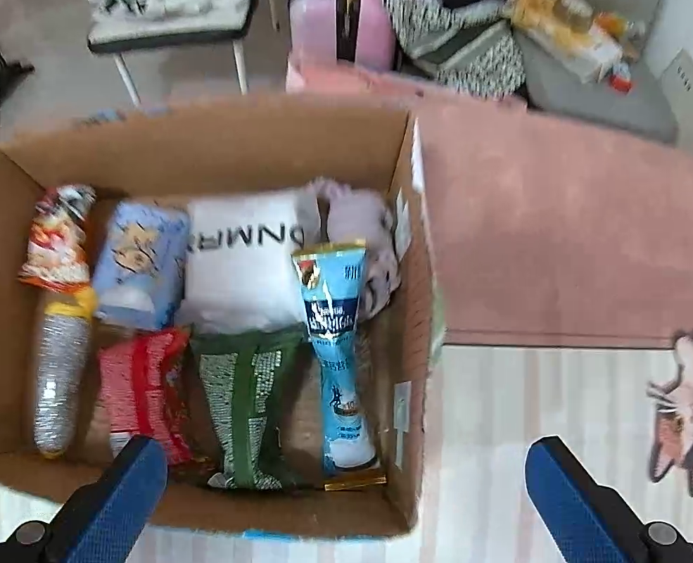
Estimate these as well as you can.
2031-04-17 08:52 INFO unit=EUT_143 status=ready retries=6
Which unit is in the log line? The unit in the log line is EUT_143.
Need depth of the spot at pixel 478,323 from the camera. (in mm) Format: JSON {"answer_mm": 326}
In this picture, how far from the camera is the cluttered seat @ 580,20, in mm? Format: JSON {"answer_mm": 705}
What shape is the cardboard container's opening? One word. Rectangular
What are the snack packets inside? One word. Box
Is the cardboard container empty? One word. No
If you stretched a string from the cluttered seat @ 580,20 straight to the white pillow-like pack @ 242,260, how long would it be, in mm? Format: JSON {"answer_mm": 900}
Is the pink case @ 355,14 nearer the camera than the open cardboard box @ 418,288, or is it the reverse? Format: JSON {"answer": "open cardboard box"}
